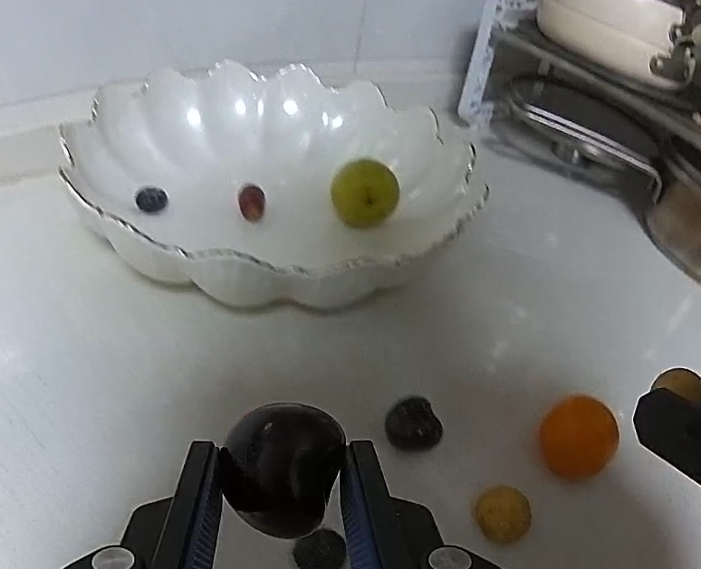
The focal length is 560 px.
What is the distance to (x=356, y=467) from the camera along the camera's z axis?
0.357 feet

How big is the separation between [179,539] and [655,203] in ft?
1.784

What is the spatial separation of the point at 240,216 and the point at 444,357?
173 mm

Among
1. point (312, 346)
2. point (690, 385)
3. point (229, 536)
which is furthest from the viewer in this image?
point (312, 346)

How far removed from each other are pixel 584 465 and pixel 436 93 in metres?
0.473

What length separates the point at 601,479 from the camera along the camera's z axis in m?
0.276

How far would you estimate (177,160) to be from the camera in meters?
0.419

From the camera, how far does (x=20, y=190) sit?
383 millimetres

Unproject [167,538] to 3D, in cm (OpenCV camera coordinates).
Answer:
(-2.9, 4.2, 8.1)

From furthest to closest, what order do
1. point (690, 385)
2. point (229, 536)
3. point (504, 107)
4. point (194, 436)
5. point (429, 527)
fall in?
point (504, 107)
point (194, 436)
point (229, 536)
point (690, 385)
point (429, 527)

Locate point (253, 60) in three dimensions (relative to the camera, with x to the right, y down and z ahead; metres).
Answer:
(-0.085, -0.207, 0.477)

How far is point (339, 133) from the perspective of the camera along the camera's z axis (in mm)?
461

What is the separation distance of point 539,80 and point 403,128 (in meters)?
0.314

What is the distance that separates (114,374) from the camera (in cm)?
27.2

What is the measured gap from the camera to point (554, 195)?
526 mm

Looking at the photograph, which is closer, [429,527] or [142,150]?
[429,527]

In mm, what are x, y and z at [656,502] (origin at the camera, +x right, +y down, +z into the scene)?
(180, 120, 268)

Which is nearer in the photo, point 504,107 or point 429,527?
point 429,527

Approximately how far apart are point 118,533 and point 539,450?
8.64 inches

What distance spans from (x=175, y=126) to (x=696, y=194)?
0.452 metres

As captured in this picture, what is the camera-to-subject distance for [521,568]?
229mm

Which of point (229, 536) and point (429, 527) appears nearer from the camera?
point (429, 527)

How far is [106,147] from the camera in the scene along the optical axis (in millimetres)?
364
